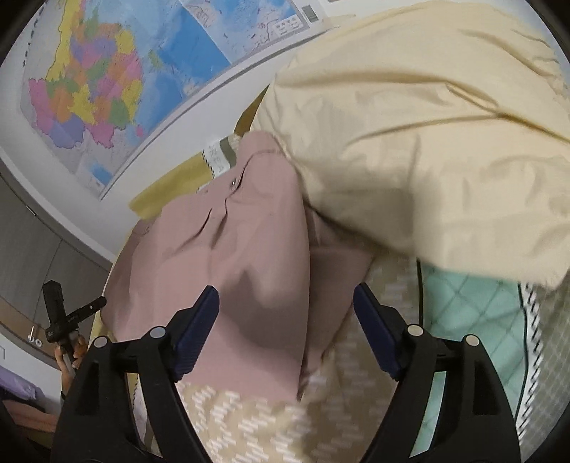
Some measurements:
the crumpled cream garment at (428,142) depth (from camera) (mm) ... 130
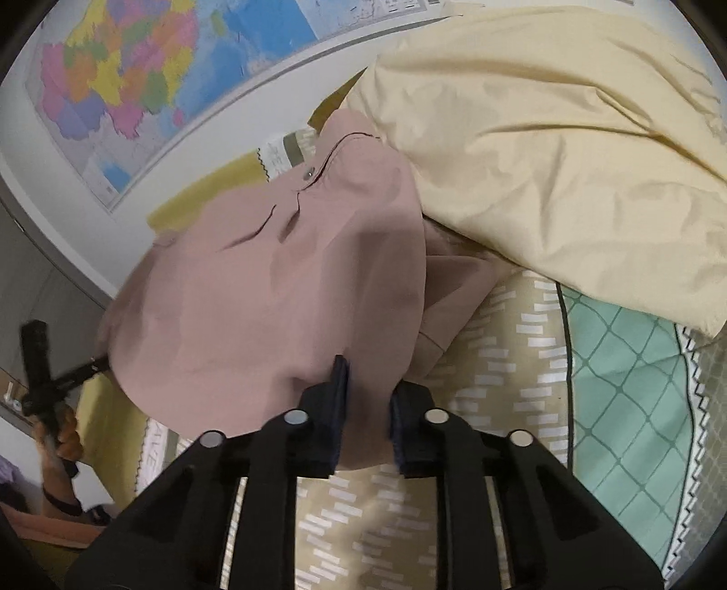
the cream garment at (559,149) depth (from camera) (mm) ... 126
